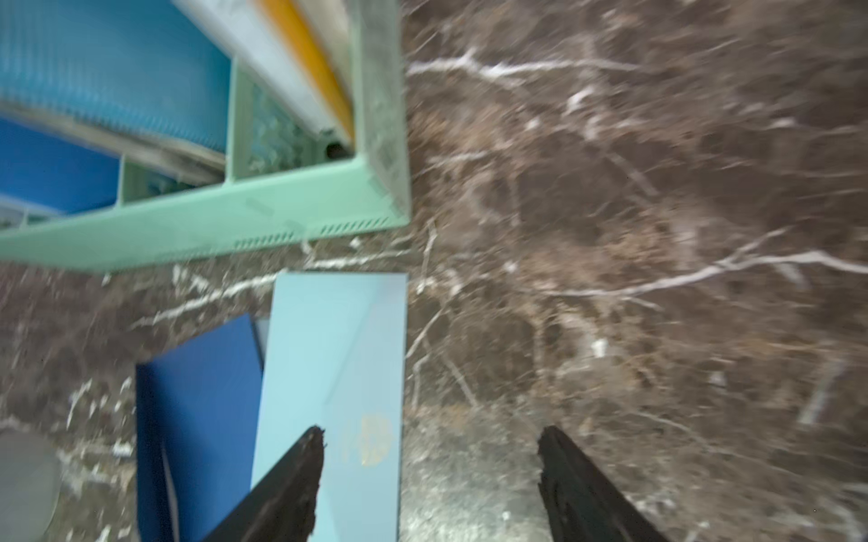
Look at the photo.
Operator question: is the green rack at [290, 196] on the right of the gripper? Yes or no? no
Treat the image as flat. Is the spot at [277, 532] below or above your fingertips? below
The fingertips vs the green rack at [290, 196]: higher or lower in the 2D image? lower
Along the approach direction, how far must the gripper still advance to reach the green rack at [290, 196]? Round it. 12cm
